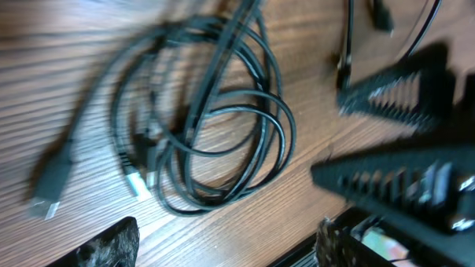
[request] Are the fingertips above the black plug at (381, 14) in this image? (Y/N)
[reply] N
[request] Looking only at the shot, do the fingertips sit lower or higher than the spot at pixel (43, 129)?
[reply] lower
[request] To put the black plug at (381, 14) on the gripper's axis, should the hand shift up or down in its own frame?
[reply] up
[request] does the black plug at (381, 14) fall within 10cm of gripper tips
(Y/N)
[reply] N
